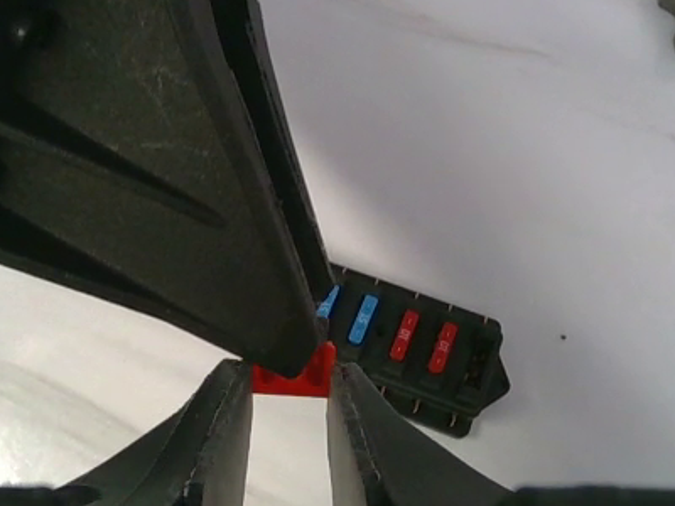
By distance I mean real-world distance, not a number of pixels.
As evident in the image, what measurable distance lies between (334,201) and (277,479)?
12.5 cm

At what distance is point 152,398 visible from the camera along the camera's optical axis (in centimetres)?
27.7

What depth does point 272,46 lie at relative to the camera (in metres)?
0.332

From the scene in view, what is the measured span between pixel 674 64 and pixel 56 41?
31.2 centimetres

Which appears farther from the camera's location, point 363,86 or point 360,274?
point 363,86

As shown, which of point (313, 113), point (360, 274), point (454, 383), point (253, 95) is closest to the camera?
point (253, 95)

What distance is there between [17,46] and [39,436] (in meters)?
0.222

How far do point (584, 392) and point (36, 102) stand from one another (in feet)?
0.807

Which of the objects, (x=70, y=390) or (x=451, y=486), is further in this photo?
(x=70, y=390)

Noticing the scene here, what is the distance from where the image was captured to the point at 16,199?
0.347 feet

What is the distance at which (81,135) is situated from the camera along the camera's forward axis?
102mm

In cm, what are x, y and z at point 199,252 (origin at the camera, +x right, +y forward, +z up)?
(-2.4, 11.3, 0.0)

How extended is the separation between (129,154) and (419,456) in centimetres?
6.3

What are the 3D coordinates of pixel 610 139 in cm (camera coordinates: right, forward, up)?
(12.5, 31.6, 5.2)

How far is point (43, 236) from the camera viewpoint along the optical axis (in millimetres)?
109

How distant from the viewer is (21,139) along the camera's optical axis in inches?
3.89

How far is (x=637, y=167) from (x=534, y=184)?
4.8 cm

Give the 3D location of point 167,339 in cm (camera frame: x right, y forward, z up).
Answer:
(-7.4, 28.5, -3.8)

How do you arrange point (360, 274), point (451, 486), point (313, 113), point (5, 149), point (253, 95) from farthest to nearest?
1. point (313, 113)
2. point (360, 274)
3. point (253, 95)
4. point (5, 149)
5. point (451, 486)

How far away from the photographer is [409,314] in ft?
0.831

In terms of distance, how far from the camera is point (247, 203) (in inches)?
4.34

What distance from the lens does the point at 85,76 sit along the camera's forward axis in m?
0.098
